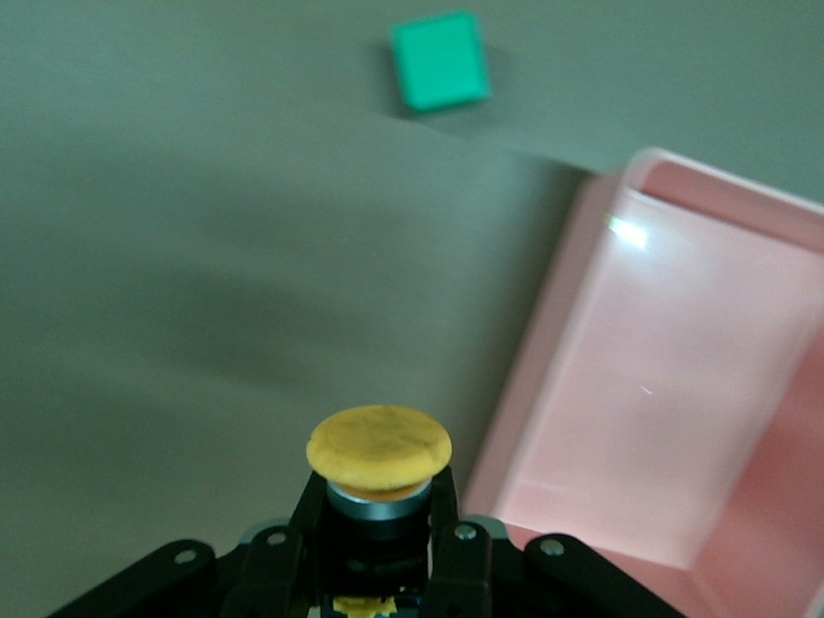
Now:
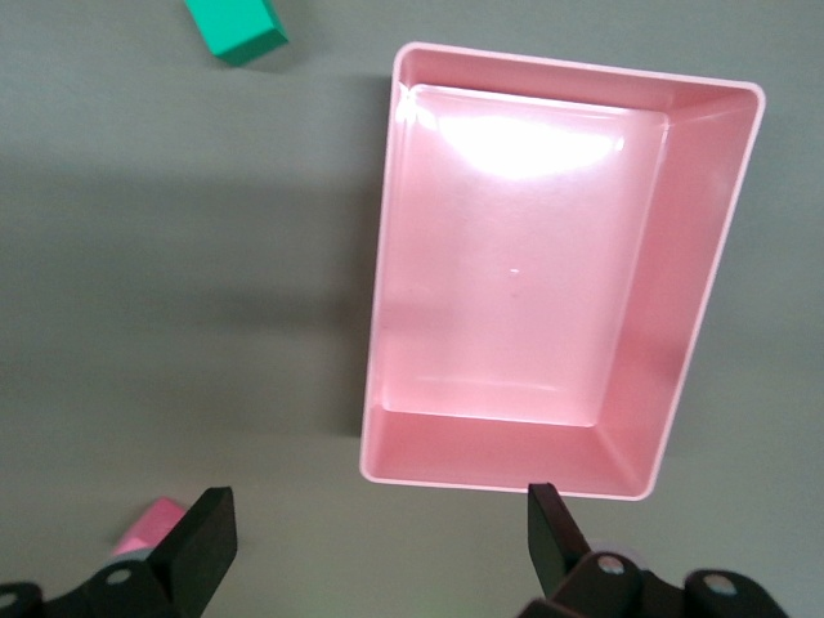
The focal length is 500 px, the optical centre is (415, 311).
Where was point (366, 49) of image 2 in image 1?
[553, 132]
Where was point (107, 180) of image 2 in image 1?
[231, 208]
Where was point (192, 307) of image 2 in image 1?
[286, 362]
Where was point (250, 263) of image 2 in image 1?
[365, 328]
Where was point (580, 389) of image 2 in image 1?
[681, 526]
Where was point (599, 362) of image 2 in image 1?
[708, 501]
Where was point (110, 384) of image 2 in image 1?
[165, 429]
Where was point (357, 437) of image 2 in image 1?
hidden
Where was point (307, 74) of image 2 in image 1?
[483, 143]
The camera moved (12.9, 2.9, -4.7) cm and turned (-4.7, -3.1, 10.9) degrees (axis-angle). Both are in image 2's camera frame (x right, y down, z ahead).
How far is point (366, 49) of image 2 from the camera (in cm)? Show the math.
Match in image 1: (553, 132)
Lens distortion: small
With the camera's turn undone = (553, 132) rotated by (4.7, 3.1, -10.9) degrees = (545, 54)
Shift in x = 545 − 366 = 179 px
Pixels from centre = 545 − 415 = 130 px
Depth = (focal length × move right − pixels from centre × move ahead) ÷ shift = (500 × 12.9 − 130 × (-4.7)) ÷ 179 = (6450 − (-611)) ÷ 179 = 7061 ÷ 179 = 39.4 cm
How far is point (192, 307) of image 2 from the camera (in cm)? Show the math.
Match in image 1: (286, 362)
Lens distortion: small
With the camera's turn undone = (286, 362) rotated by (4.7, 3.1, -10.9) degrees = (323, 341)
Shift in x = 323 − 192 = 131 px
Pixels from centre = 323 − 415 = -92 px
Depth = (focal length × move right − pixels from centre × move ahead) ÷ shift = (500 × 12.9 − (-92) × (-4.7)) ÷ 131 = (6450 − 432.4) ÷ 131 = 6017.6 ÷ 131 = 45.9 cm
